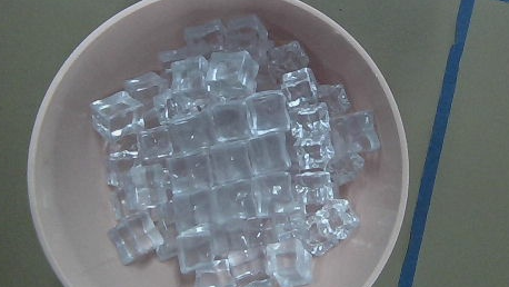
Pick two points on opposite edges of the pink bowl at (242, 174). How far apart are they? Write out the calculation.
True size ≈ 20.1 cm
Endpoints: (28, 174), (407, 174)
Size in the image = 407 − 28 = 379 px
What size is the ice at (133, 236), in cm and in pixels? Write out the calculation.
True size ≈ 2.5 cm
Endpoints: (117, 247), (153, 225)
Size in the image = √((153 − 117)² + (247 − 225)²) = 42 px
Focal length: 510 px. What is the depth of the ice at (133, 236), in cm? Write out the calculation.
Distance from the camera = focal length × true size / size in the image = 510 × 2.5 / 42 = 30.4 cm
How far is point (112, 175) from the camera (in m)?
0.328
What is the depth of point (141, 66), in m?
0.328
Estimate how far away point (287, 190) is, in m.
0.317
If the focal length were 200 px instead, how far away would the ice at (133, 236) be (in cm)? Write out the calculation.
Distance from the camera = focal length × true size / size in the image = 200 × 2.5 / 42 = 11.9 cm
